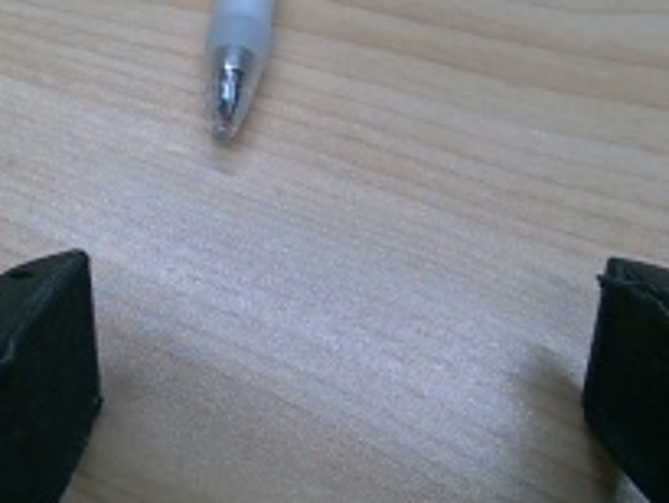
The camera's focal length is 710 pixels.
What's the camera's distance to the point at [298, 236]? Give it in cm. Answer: 11.8
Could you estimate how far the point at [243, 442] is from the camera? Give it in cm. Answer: 10.1
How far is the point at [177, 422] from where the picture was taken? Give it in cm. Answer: 10.2
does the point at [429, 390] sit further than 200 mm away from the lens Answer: no
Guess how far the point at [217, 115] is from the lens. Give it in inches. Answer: 4.8
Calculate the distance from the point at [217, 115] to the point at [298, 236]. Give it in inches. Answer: 1.0
